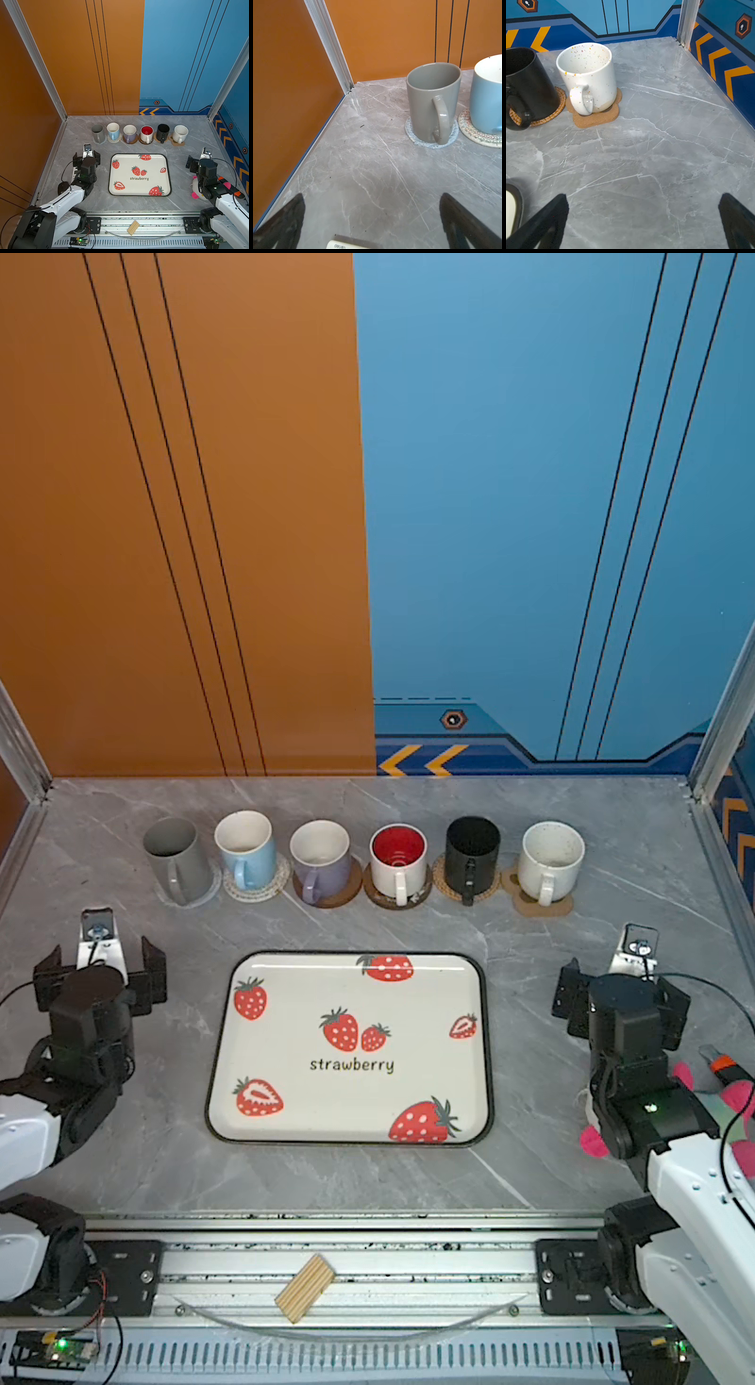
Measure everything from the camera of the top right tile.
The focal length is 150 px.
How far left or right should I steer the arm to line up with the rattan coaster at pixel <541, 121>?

197 millimetres to the left

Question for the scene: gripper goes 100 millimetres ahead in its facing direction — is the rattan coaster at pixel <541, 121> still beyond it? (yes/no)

Yes

